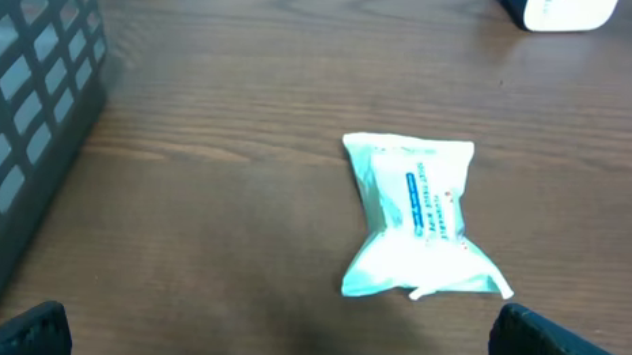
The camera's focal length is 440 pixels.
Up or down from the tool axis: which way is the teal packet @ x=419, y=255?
down
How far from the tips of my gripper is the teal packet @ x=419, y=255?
144 mm
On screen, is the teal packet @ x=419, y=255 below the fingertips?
no
